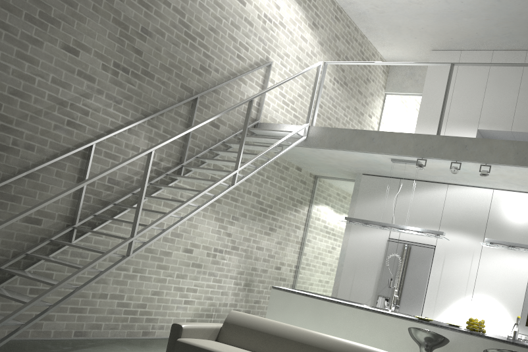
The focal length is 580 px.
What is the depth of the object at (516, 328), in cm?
687.3
